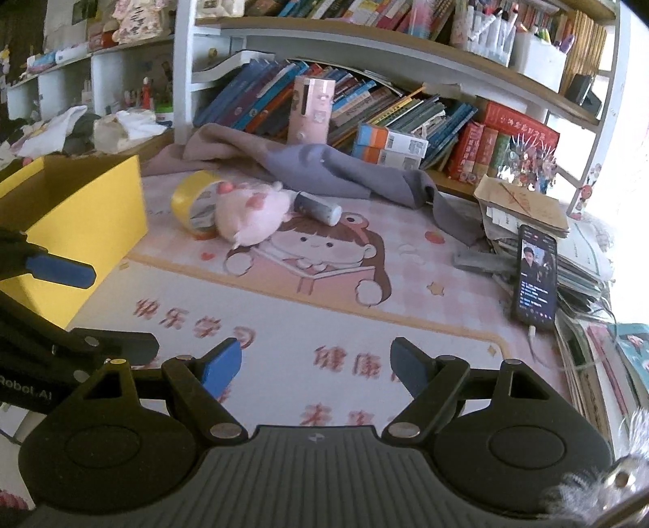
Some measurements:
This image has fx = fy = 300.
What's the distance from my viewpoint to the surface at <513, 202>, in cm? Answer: 43.5 cm
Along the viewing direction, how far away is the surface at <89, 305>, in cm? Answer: 27.5 cm
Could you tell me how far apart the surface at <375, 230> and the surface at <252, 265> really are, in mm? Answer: 208 mm
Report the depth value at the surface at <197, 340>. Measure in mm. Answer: 273 mm
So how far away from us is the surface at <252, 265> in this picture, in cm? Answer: 36.9 cm
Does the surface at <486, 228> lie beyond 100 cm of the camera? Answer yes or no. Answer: No
